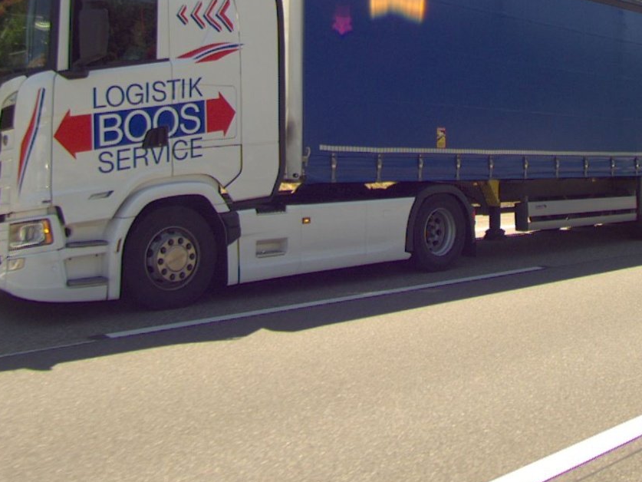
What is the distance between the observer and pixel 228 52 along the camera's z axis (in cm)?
752

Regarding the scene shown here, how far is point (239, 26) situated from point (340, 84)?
4.44 feet

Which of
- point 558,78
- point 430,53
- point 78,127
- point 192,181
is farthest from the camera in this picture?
point 558,78

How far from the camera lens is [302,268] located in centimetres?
824

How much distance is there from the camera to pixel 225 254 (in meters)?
7.62

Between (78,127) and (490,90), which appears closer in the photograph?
(78,127)

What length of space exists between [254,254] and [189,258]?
0.73 meters

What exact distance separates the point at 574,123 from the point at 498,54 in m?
2.00

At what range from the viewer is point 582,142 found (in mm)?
11447

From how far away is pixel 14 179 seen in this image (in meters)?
8.29

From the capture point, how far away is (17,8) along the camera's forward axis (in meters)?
7.87

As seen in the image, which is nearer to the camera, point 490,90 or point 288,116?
point 288,116

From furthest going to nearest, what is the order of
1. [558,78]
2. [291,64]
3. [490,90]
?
[558,78] → [490,90] → [291,64]

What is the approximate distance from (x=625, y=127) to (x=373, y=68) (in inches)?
224

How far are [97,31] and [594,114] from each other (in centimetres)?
801

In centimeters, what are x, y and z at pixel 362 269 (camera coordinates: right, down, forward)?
(52, 33, 963)

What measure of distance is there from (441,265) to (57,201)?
16.2 ft

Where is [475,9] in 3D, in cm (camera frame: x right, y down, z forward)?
(204, -292, 973)

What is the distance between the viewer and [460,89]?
964cm

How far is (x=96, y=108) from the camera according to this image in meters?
6.77

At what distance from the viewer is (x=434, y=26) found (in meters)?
9.26

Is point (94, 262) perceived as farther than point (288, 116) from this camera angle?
No

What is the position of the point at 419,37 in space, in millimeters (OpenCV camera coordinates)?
(1212, -2383, 9080)
